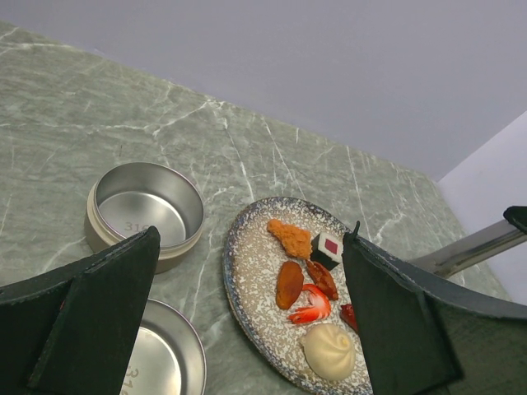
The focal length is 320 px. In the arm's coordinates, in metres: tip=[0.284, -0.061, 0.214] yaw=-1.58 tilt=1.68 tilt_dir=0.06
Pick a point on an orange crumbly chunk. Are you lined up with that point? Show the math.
Orange crumbly chunk: pixel (295, 239)
Going straight down, the gripper lands at: (143, 369)
Error right in the image ≈ 0.143 m
Error up in the image ≈ 0.179 m
Image right, in the arm's axes = (cos(yaw), sin(yaw)) = (cos(-1.58), sin(-1.58)) = (-0.009, -1.000)
Image up, in the arm's axes = (-sin(yaw), cos(yaw)) = (1.000, -0.009)
Move = error right × image right + error up × image up = 0.143 × (-0.009, -1.000) + 0.179 × (1.000, -0.009) = (0.178, -0.145) m
New position = tip + move = (0.284, -0.061) + (0.178, -0.145) = (0.462, -0.206) m
Distance to move = √(0.178² + (-0.145)²) = 0.230 m
Lined up (within 0.02 m)? 0.230 ≥ 0.02, so no
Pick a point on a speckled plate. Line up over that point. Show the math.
Speckled plate: pixel (253, 254)
Going straight down, the gripper lands at: (143, 369)
Error right in the image ≈ 0.096 m
Error up in the image ≈ 0.153 m
Image right, in the arm's axes = (cos(yaw), sin(yaw)) = (cos(-1.58), sin(-1.58)) = (-0.009, -1.000)
Image up, in the arm's axes = (-sin(yaw), cos(yaw)) = (1.000, -0.009)
Move = error right × image right + error up × image up = 0.096 × (-0.009, -1.000) + 0.153 × (1.000, -0.009) = (0.152, -0.097) m
New position = tip + move = (0.284, -0.061) + (0.152, -0.097) = (0.436, -0.158) m
Distance to move = √(0.152² + (-0.097)²) = 0.180 m
Lined up already (within 0.02 m)? 0.180 ≥ 0.02, so no
